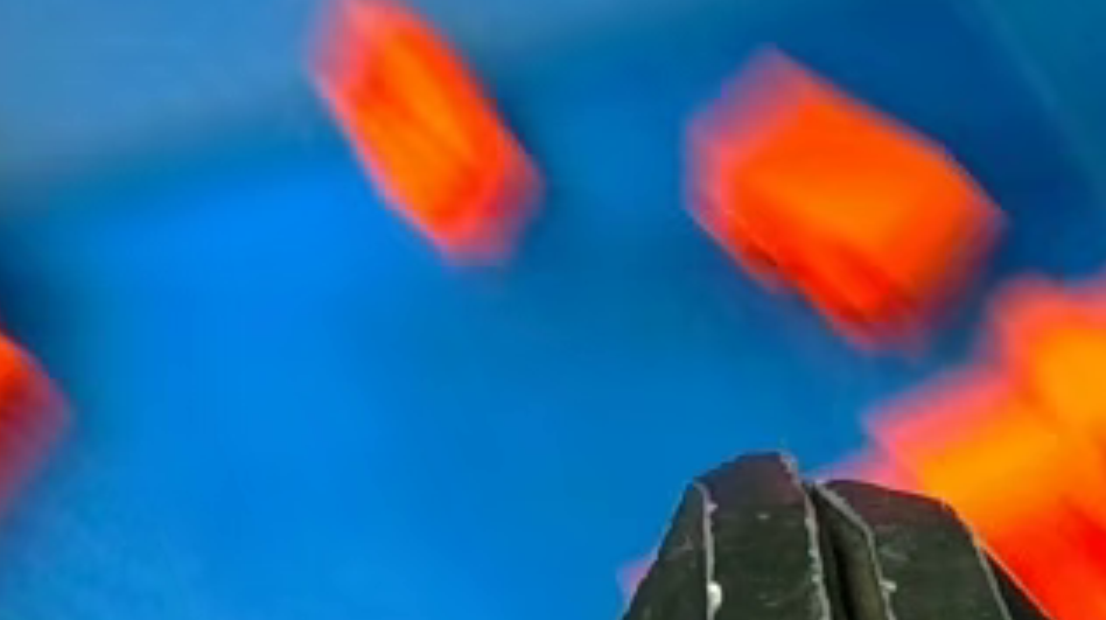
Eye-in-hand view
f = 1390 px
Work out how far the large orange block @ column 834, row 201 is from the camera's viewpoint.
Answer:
0.176 m
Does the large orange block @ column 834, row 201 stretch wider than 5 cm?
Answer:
nope
